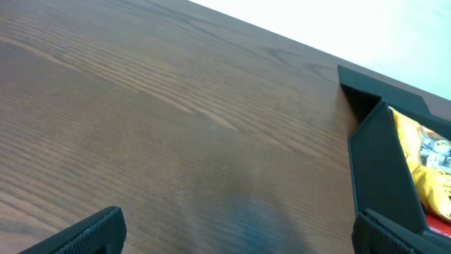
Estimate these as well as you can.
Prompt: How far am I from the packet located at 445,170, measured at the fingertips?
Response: 0.246 m.

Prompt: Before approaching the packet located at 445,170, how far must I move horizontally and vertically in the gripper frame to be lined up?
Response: Right: 0.200 m, down: 0.064 m.

